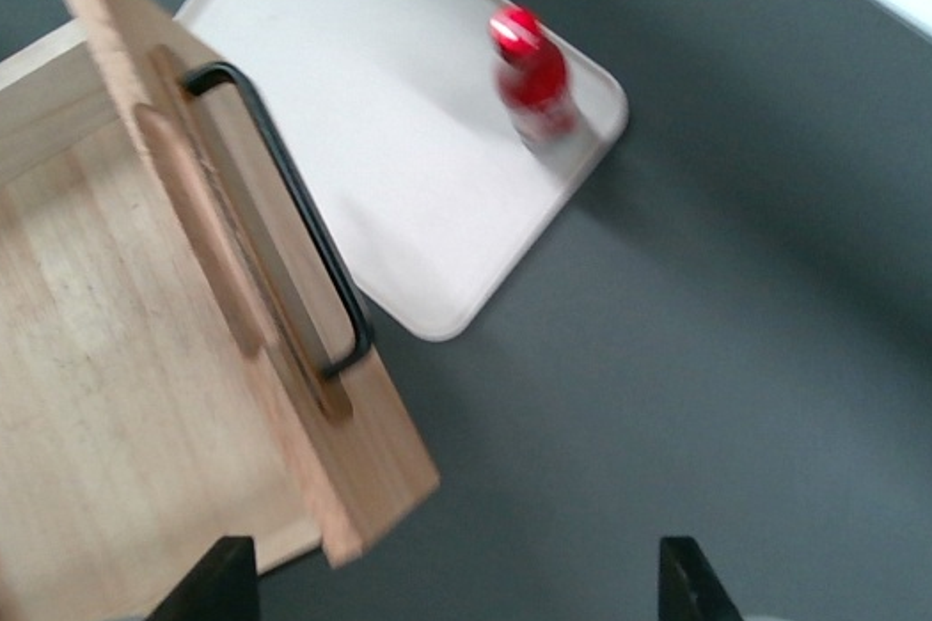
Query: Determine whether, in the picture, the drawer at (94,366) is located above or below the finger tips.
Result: The drawer at (94,366) appears above the finger tips in the picture.
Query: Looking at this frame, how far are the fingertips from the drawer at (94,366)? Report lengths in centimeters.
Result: The fingertips are 30 centimeters from the drawer at (94,366).
